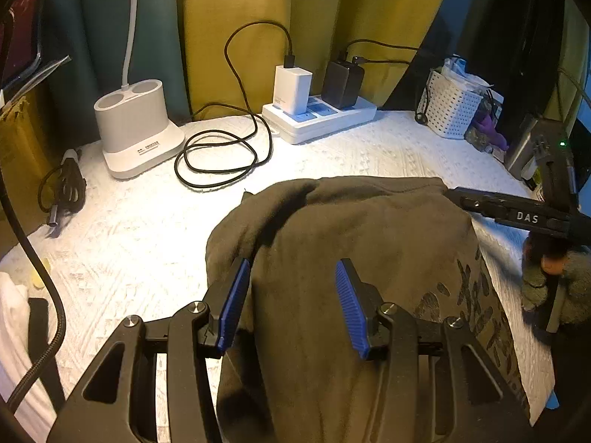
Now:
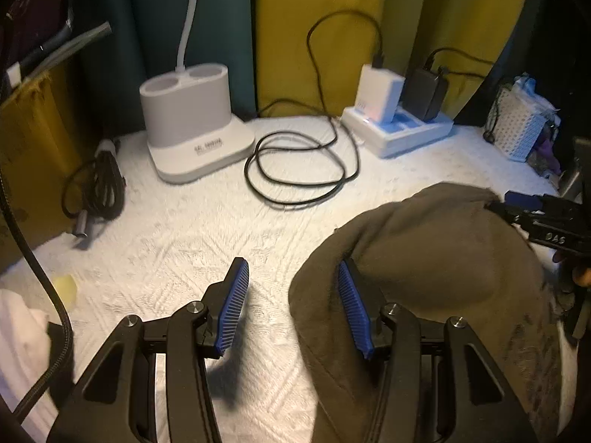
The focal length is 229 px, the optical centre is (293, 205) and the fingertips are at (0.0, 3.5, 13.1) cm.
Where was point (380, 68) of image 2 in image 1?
[292, 67]
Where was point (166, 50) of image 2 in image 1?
[114, 72]
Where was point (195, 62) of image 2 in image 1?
[136, 80]
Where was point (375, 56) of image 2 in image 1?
[286, 57]
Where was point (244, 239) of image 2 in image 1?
[171, 215]
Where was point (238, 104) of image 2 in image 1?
[173, 111]
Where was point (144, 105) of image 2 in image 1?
[98, 118]
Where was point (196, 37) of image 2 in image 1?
[136, 59]
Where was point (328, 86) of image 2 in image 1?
[248, 87]
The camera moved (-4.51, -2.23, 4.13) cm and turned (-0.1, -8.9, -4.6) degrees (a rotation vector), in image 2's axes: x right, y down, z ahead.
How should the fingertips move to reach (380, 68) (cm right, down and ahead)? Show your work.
Same point in image 1: (292, 67)
Lens distortion: too large to triangulate
Depth by eye ≈ 20.8 cm
Right of the camera ≈ 9.7 cm
Down from the camera ≈ -15.2 cm
Offset = (right, down, depth) − fingertips = (9.7, -15.2, 20.8) − (0.0, 3.5, 13.1) = (9.7, -18.7, 7.7) cm
Between the fingers? no
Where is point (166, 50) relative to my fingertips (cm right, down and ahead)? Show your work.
Same point in image 1: (114, 72)
Lens distortion: too large to triangulate
Depth by eye ≈ 16.1 cm
Right of the camera ≈ -12.5 cm
Down from the camera ≈ -15.2 cm
Offset = (right, down, depth) − fingertips = (-12.5, -15.2, 16.1) − (0.0, 3.5, 13.1) = (-12.5, -18.7, 3.0) cm
Between the fingers? no
